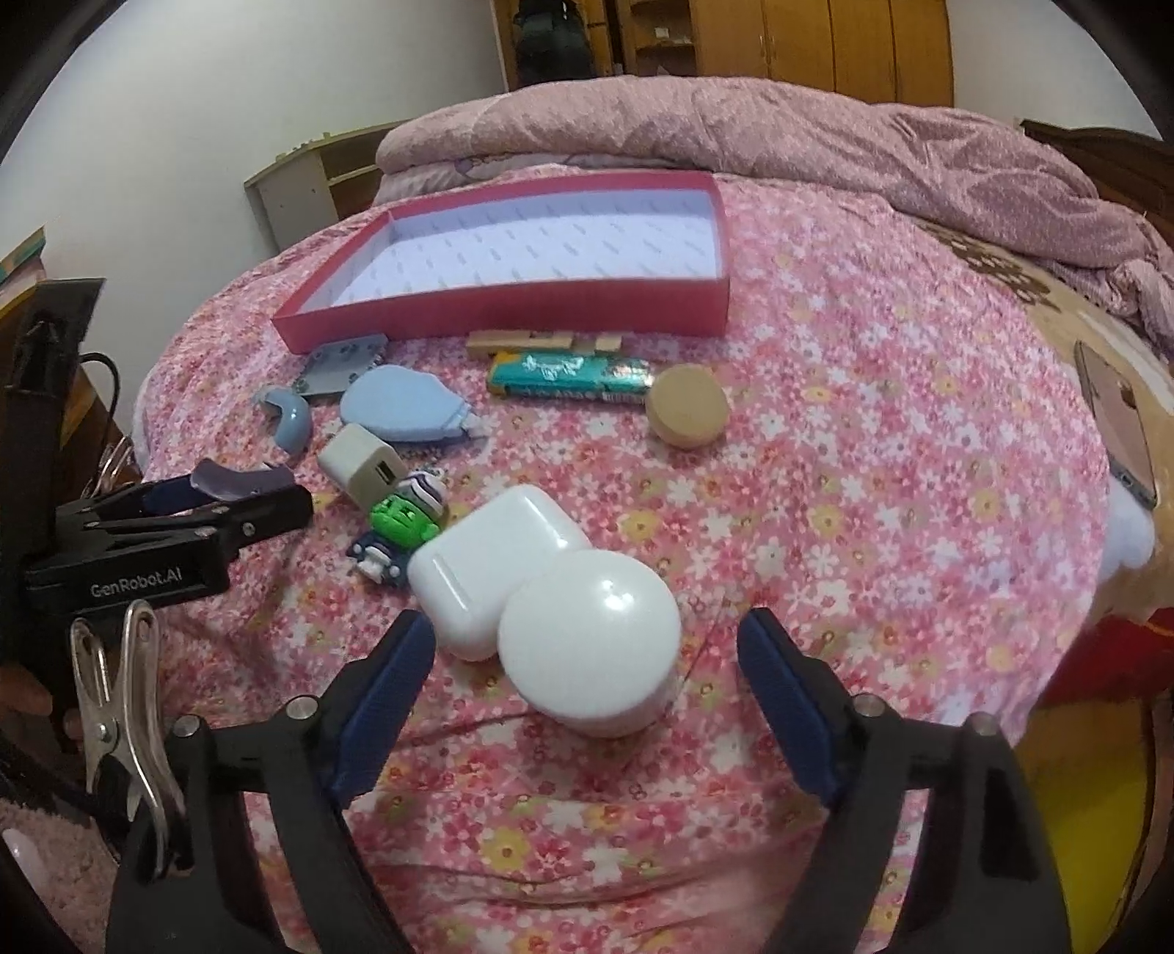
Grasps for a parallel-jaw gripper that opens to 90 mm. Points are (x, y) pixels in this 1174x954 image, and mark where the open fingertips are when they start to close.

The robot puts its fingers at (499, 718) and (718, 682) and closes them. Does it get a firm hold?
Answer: Yes

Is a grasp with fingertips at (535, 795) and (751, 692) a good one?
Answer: No

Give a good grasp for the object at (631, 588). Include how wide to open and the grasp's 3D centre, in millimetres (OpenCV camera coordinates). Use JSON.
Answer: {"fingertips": [[497, 704], [702, 608]], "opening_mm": 63, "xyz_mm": [3, 45, 118]}

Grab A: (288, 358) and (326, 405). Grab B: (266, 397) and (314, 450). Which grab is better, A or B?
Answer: B

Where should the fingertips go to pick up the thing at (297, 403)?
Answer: [[269, 435], [320, 389]]

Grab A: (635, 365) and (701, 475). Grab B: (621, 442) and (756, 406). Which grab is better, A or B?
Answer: B

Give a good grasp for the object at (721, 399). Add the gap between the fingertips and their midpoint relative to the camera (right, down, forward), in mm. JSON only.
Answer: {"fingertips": [[614, 443], [749, 388]], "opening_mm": 61, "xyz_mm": [38, -31, 169]}

